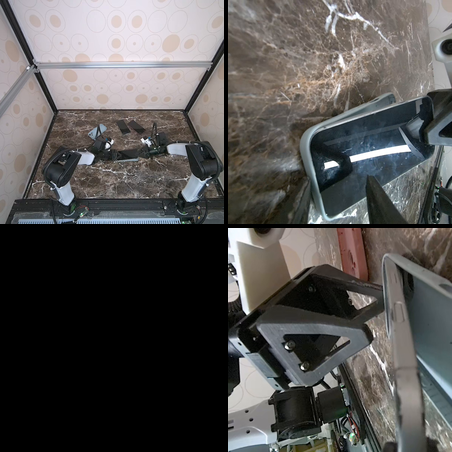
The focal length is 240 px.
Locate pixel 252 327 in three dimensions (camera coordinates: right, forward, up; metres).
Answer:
(-0.062, 0.212, 0.010)

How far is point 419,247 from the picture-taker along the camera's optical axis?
0.145m

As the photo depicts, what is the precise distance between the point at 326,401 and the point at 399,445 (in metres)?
0.474

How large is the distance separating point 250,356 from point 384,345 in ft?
0.401

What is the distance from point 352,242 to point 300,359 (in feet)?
0.508

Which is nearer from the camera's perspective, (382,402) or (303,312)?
(303,312)

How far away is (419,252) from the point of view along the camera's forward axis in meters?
0.146

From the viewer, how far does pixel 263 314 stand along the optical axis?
202 mm

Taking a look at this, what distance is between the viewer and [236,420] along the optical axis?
1.653 feet

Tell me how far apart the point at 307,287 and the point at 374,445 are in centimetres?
29.9

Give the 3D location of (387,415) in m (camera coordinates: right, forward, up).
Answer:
(0.062, 0.308, -0.088)

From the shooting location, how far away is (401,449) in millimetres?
71

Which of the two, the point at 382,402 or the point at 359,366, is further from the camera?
the point at 359,366

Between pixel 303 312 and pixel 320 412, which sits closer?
pixel 303 312

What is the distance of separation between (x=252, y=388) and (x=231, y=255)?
2.291 ft

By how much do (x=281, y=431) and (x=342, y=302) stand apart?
13.12 inches

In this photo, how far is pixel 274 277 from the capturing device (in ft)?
0.758

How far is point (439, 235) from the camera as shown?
0.121 metres

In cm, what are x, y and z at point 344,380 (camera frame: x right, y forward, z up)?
(1.7, 56.4, -8.2)

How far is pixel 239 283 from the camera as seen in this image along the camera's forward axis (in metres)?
0.212

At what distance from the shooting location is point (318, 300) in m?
0.242

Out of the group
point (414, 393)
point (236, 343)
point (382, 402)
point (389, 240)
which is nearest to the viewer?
point (414, 393)

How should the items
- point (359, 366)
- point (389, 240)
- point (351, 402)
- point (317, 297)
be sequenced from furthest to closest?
1. point (351, 402)
2. point (359, 366)
3. point (317, 297)
4. point (389, 240)
